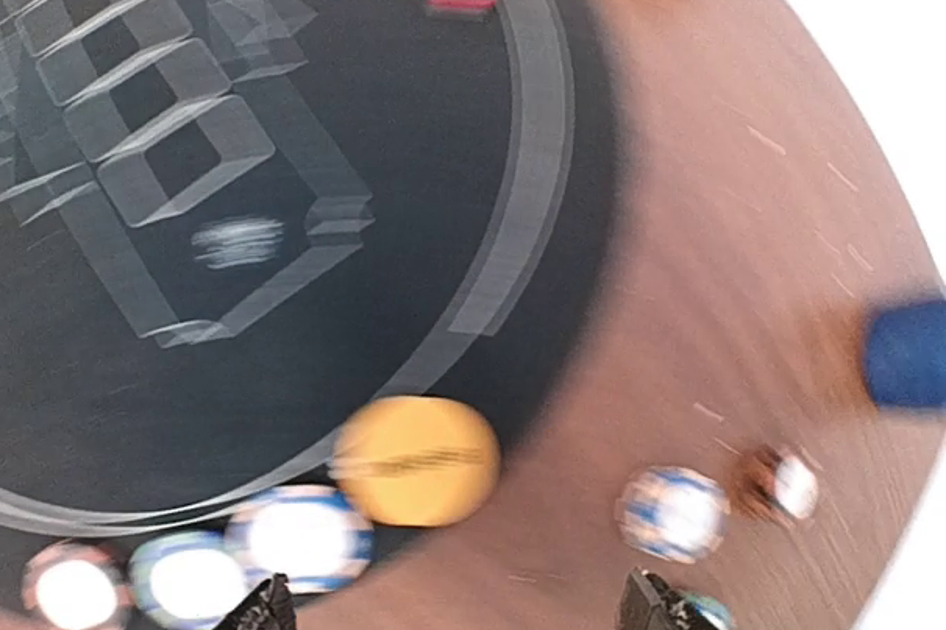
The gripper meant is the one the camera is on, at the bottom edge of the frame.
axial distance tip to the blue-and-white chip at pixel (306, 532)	6.3 centimeters
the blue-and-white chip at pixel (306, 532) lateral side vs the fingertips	Left
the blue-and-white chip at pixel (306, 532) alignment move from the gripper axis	5.3 centimeters left / 4.7 centimeters down
